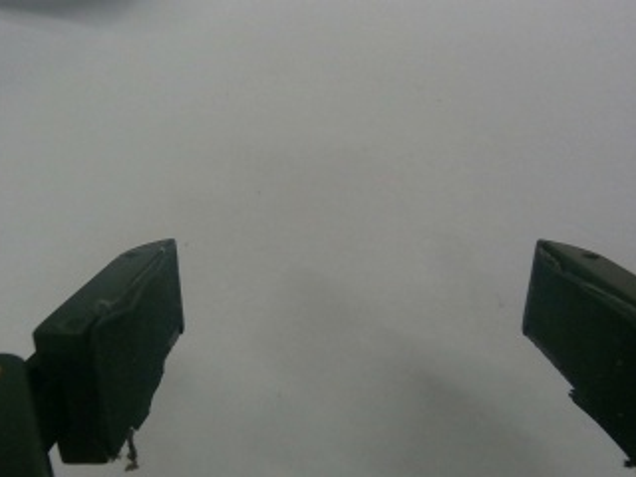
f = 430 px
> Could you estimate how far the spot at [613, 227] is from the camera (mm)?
164 millimetres
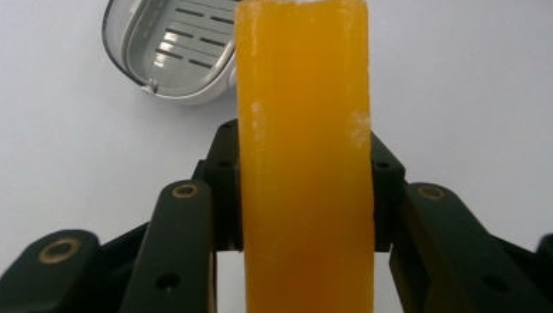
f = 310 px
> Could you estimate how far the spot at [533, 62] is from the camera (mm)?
233 millimetres
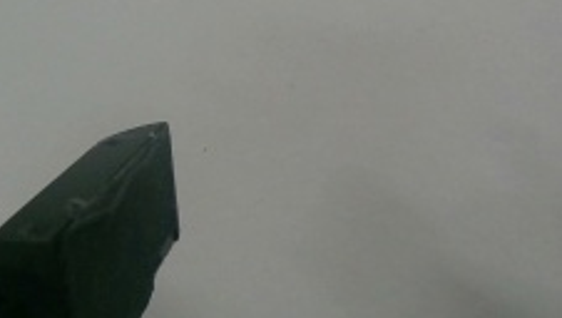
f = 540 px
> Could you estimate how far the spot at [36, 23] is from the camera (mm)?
192 millimetres
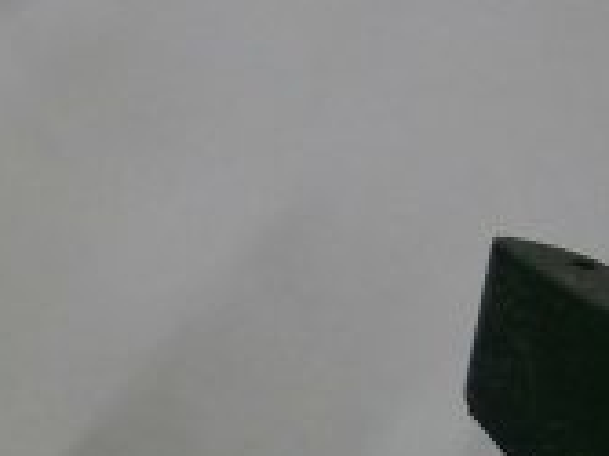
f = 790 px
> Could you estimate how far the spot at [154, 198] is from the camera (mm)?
169 millimetres
